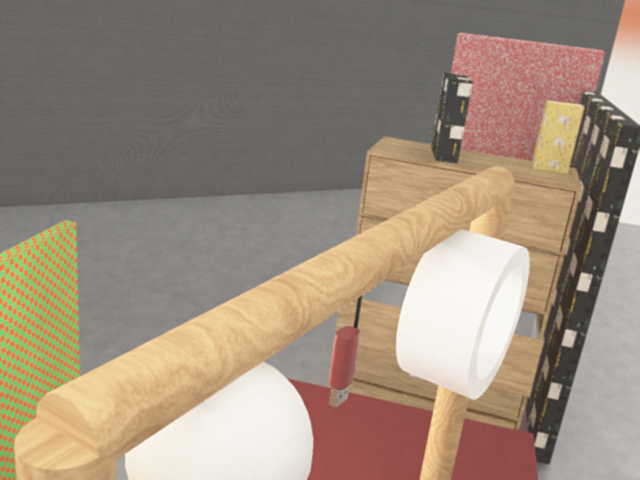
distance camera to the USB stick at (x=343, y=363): 341 mm.
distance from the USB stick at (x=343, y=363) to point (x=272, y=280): 87 mm.
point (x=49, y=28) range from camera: 3179 mm.
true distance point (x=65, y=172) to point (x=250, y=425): 3504 mm.
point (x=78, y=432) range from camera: 186 mm.
